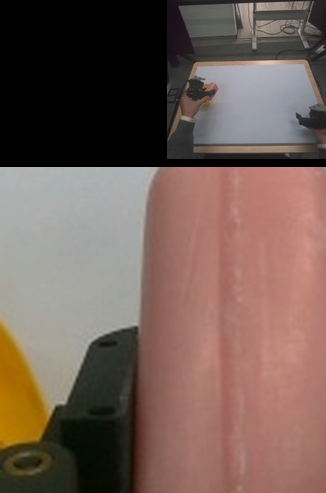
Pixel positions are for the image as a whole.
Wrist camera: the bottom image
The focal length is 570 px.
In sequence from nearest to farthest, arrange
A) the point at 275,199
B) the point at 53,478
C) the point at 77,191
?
1. the point at 53,478
2. the point at 275,199
3. the point at 77,191

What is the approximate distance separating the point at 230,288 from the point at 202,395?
17mm

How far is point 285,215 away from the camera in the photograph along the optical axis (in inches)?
3.64

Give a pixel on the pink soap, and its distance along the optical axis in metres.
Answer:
[241, 400], 0.081 metres

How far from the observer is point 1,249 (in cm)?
25.5

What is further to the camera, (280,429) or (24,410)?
(24,410)

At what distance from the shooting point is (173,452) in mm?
80

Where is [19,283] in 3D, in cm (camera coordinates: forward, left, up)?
(24.8, 6.1, 1.9)

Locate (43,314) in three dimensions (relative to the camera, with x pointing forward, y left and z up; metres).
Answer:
(0.242, 0.050, 0.006)

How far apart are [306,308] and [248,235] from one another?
0.048ft

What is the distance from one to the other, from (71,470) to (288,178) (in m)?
0.058

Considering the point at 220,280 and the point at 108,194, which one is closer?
the point at 220,280

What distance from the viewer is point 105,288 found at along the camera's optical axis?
25.1cm

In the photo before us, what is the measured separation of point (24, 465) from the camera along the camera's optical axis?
0.078 m

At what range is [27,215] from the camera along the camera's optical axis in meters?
0.266

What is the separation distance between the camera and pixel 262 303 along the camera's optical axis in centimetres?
8.7

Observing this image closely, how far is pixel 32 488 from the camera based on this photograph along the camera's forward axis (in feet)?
0.232
